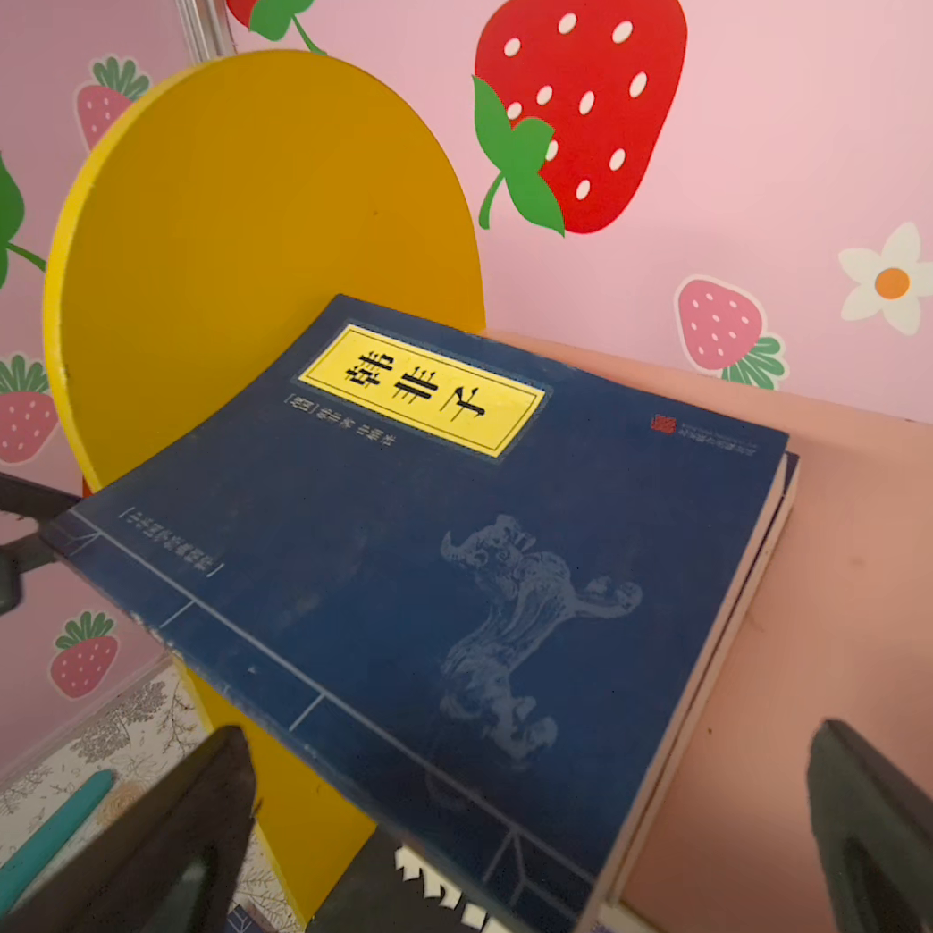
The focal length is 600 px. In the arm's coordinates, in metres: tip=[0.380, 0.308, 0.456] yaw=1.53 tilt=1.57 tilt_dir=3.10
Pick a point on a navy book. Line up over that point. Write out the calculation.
Navy book: pixel (442, 564)
Where the gripper would land: (529, 846)
Gap right in the image ≈ -0.020 m
Gap up in the image ≈ 0.060 m
Image right, in the arm's axes = (cos(yaw), sin(yaw)) = (cos(1.53), sin(1.53)) = (0.041, 0.999)
Image up, in the arm's axes = (-sin(yaw), cos(yaw)) = (-0.999, 0.041)
Move = gap right × image right + gap up × image up = -0.020 × (0.041, 0.999) + 0.060 × (-0.999, 0.041) = (-0.061, -0.018) m
Goal = tip + move = (0.380, 0.308) + (-0.061, -0.018) = (0.319, 0.290) m
Distance to move = √((-0.061)² + (-0.018)²) = 0.064 m
Lined up before the move (within 0.02 m)? 0.064 ≥ 0.02, so no
